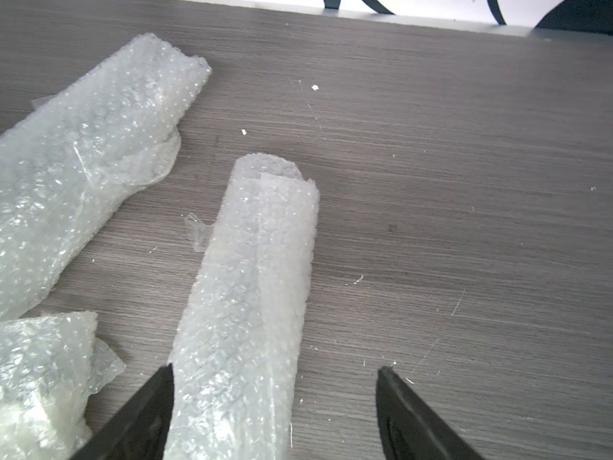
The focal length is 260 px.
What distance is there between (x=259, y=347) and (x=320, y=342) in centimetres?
9.4

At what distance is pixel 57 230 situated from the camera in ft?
0.57

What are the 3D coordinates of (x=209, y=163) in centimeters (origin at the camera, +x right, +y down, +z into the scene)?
(-10.5, -6.6, 26.7)

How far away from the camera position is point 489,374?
0.782 ft

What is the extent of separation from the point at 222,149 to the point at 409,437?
269 millimetres

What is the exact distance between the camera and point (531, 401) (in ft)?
0.77

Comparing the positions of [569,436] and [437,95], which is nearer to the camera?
[569,436]

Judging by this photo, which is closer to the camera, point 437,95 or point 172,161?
point 172,161

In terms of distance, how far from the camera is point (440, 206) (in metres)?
0.28

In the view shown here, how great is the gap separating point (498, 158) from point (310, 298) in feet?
0.81

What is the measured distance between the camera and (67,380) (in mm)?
160

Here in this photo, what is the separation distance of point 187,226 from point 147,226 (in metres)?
0.04

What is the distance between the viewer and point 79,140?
181mm

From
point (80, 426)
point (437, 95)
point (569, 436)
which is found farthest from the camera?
point (437, 95)

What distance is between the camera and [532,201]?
29.0cm

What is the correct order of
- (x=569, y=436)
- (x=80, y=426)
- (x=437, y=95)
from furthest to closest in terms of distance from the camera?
(x=437, y=95)
(x=569, y=436)
(x=80, y=426)

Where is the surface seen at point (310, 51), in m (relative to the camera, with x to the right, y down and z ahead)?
(0.003, -0.207, 0.325)

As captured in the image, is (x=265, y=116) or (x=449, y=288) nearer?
(x=449, y=288)

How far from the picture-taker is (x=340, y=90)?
31.1cm

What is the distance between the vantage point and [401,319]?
0.24 m

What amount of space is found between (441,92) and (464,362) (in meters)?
0.27

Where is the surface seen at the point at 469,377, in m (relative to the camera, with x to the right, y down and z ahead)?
(0.137, 0.117, 0.236)

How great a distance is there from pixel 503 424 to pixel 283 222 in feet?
0.78
